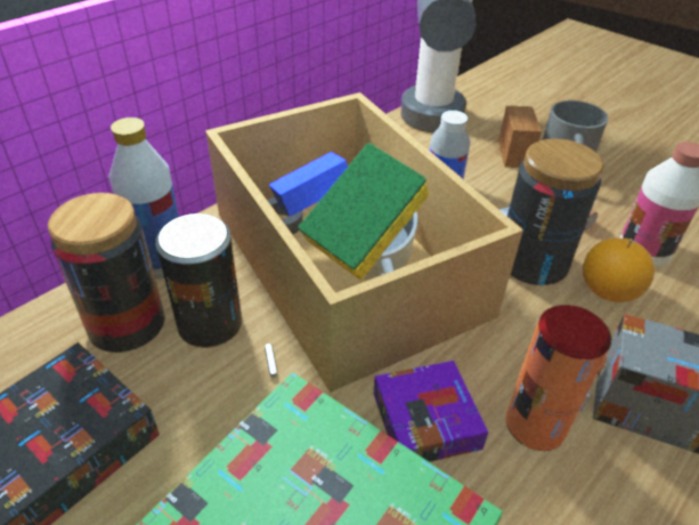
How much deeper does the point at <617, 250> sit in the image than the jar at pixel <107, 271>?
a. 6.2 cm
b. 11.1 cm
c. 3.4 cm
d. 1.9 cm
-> b. 11.1 cm
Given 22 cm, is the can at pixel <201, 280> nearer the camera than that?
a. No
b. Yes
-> a. No
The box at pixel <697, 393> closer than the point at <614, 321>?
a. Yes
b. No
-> a. Yes
